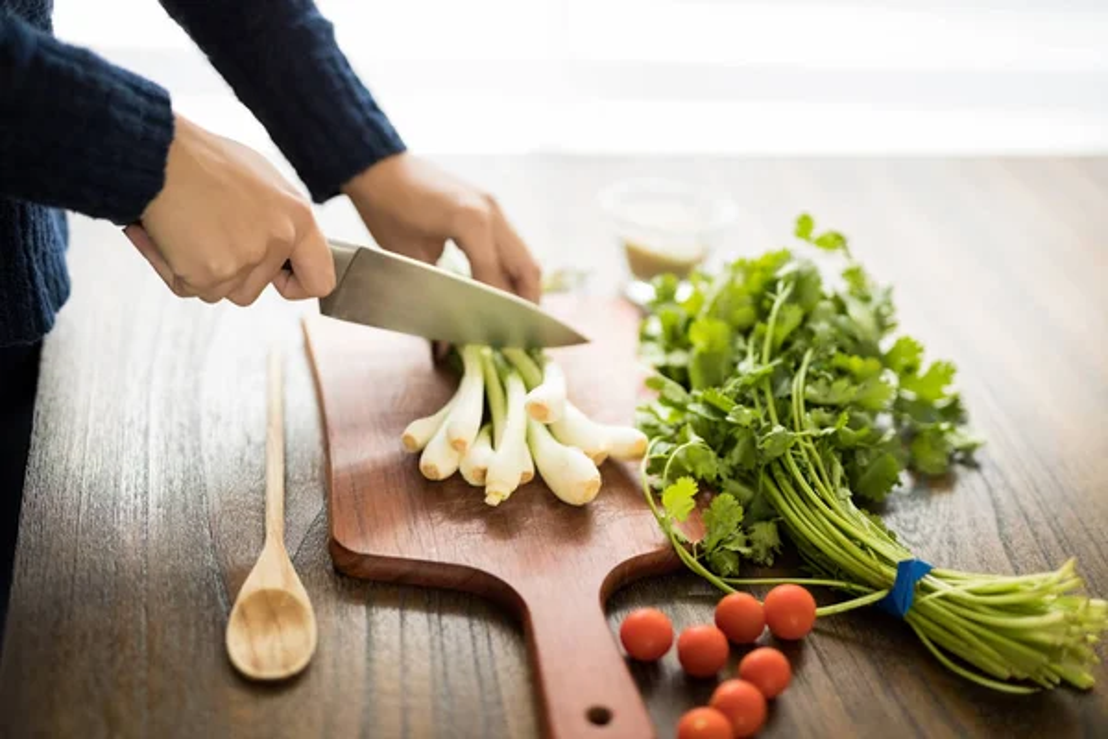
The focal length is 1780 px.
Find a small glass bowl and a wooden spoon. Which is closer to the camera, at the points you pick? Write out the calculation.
Small glass bowl: pixel (663, 228), depth: about 150.2 cm
Wooden spoon: pixel (272, 577), depth: about 111.1 cm
Depths: 111.1 < 150.2
Closer to the camera: wooden spoon
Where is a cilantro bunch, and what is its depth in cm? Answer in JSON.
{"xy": [830, 453], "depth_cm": 122.0}
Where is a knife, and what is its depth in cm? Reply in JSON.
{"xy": [434, 303], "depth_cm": 125.6}
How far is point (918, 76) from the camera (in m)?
1.985
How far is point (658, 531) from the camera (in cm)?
119.1
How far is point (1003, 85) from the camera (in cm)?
201.6
